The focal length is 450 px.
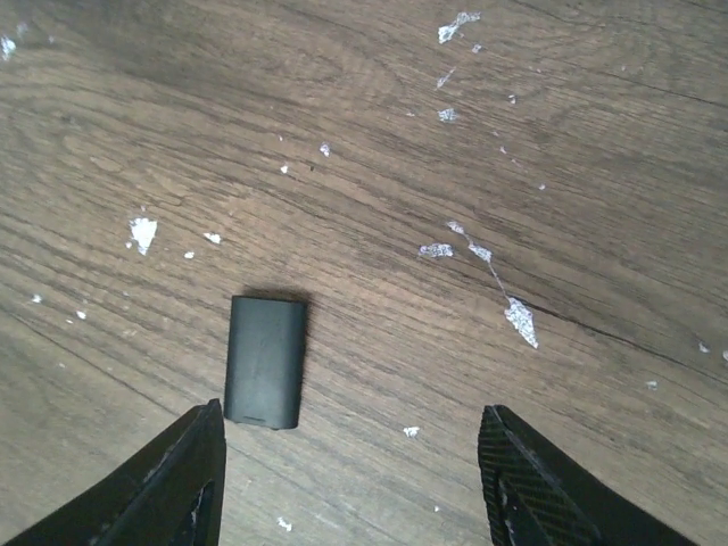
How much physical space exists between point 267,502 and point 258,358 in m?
0.071

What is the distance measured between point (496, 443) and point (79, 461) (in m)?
0.249

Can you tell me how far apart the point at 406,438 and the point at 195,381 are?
0.369 feet

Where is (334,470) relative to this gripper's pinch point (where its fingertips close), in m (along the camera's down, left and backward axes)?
(0.060, 0.014, -0.116)

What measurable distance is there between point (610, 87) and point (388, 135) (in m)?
0.104

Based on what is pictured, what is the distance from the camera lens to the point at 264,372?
8.45 inches

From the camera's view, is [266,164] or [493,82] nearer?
[493,82]

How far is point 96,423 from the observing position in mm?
240

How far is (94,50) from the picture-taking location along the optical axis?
0.870ft

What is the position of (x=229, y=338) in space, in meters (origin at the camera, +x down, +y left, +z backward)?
(0.033, 0.066, -0.222)

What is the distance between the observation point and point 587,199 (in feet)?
0.654

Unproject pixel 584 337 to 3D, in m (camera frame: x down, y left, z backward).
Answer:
(0.028, -0.098, -0.194)

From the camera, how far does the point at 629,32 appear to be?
20.3 centimetres

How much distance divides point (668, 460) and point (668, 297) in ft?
0.222

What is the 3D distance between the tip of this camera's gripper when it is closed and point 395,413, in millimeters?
118

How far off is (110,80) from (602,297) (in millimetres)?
292

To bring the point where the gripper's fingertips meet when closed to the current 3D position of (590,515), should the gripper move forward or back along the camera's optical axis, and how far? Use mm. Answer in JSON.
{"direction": "back", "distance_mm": 41}

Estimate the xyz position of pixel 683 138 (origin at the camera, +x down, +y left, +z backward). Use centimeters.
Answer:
(-5.9, -14.2, -19.4)

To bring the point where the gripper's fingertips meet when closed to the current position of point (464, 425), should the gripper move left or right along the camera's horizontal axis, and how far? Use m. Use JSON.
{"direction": "right", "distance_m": 0.045}

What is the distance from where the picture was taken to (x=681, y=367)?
185mm

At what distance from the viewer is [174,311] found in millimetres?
237

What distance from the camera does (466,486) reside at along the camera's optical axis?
19.8cm

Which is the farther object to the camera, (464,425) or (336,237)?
(336,237)

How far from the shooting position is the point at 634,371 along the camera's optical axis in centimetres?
18.8
